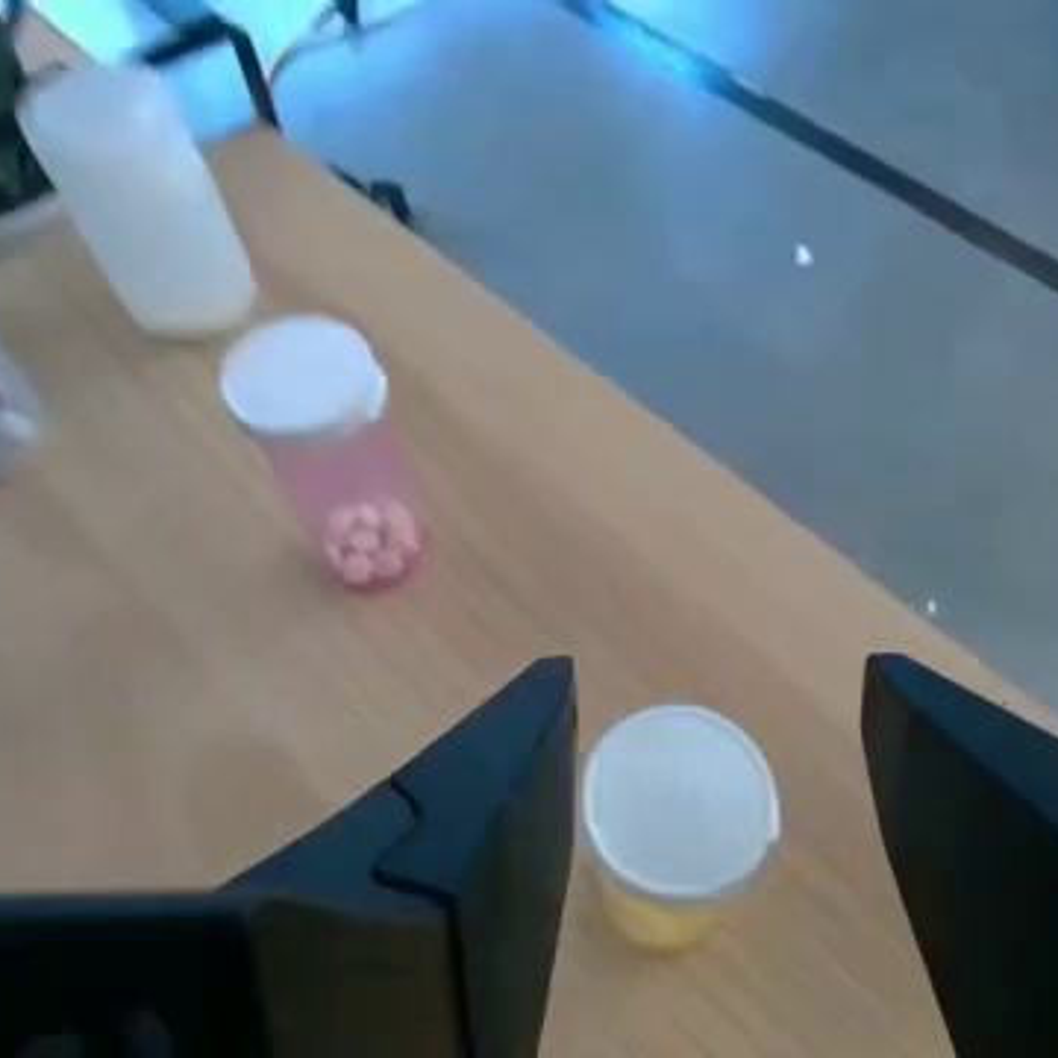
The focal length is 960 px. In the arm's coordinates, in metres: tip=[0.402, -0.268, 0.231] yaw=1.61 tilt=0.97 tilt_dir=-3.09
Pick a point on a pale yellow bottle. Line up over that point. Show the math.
Pale yellow bottle: pixel (671, 839)
Spot straight below the gripper: (724, 766)
Offset right in the picture ≈ -0.006 m
Offset up in the picture ≈ -0.010 m
Picture right, in the arm's axes = (cos(yaw), sin(yaw)) = (cos(1.61), sin(1.61)) = (-0.039, 0.999)
Picture up, in the arm's axes = (-sin(yaw), cos(yaw)) = (-0.999, -0.039)
Move = offset right × picture right + offset up × picture up = -0.006 × (-0.039, 0.999) + (-0.010) × (-0.999, -0.039) = (0.010, -0.006) m
Target = tip + move = (0.402, -0.268) + (0.010, -0.006) = (0.412, -0.274) m
Length of the move = √(0.010² + (-0.006)²) = 0.012 m
Lined up before moving (within 0.02 m)? 0.012 < 0.02, so yes
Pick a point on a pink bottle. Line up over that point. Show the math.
Pink bottle: pixel (339, 471)
Spot straight below the gripper: (724, 766)
Offset right in the picture ≈ -0.069 m
Offset up in the picture ≈ 0.064 m
Picture right, in the arm's axes = (cos(yaw), sin(yaw)) = (cos(1.61), sin(1.61)) = (-0.039, 0.999)
Picture up, in the arm's axes = (-sin(yaw), cos(yaw)) = (-0.999, -0.039)
Move = offset right × picture right + offset up × picture up = -0.069 × (-0.039, 0.999) + 0.064 × (-0.999, -0.039) = (-0.061, -0.071) m
Target = tip + move = (0.402, -0.268) + (-0.061, -0.071) = (0.341, -0.339) m
Length of the move = √((-0.061)² + (-0.071)²) = 0.094 m
Lined up before moving (within 0.02 m)? 0.094 ≥ 0.02, so no
